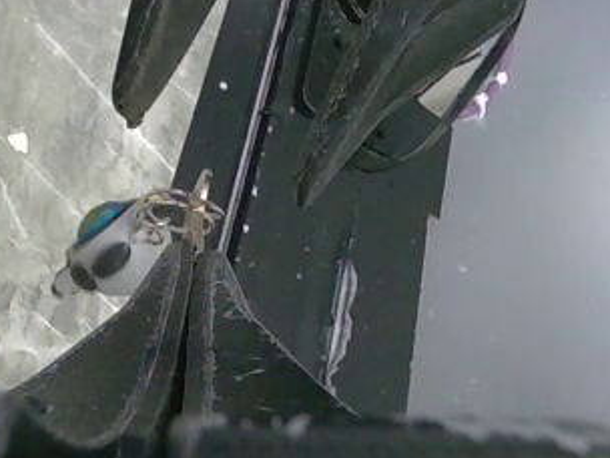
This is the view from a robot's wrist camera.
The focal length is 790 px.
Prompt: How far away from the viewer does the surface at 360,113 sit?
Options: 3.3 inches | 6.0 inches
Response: 6.0 inches

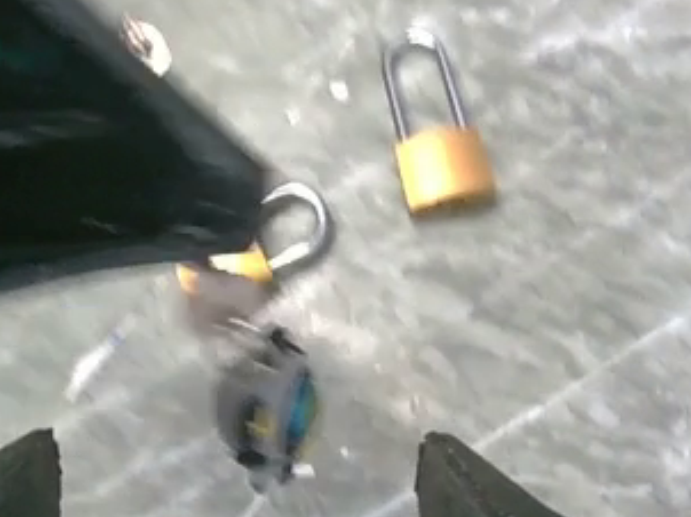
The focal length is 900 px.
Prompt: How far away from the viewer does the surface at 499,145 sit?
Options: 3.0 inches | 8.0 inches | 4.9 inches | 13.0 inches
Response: 13.0 inches

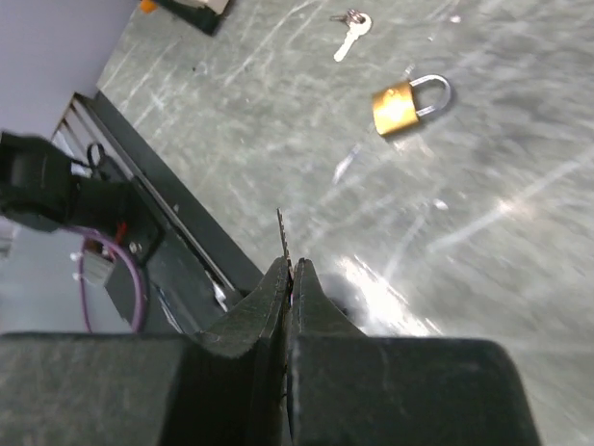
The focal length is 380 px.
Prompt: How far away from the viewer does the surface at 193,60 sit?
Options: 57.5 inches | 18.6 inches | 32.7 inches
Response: 18.6 inches

